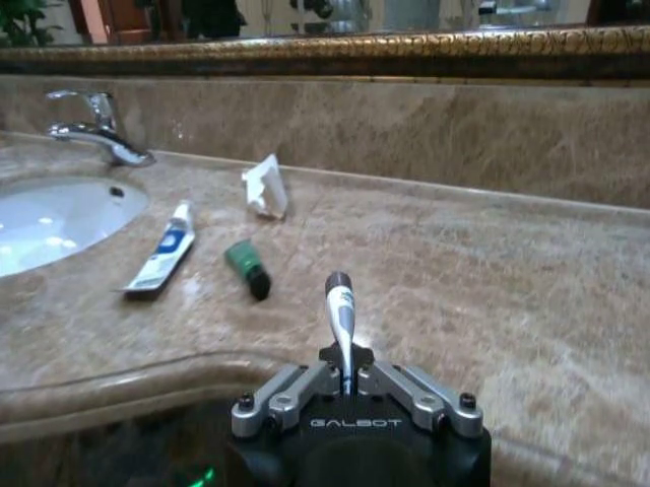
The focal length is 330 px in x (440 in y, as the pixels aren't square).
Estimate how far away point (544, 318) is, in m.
0.319
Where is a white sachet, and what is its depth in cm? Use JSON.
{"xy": [265, 187], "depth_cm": 46.4}
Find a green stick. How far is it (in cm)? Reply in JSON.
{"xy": [247, 268], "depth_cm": 37.5}
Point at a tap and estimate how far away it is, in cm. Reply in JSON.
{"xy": [96, 126], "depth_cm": 67.7}
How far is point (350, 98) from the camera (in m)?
0.573
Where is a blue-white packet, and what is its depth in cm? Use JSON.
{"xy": [164, 257], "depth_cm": 41.8}
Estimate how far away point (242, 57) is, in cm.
61.6
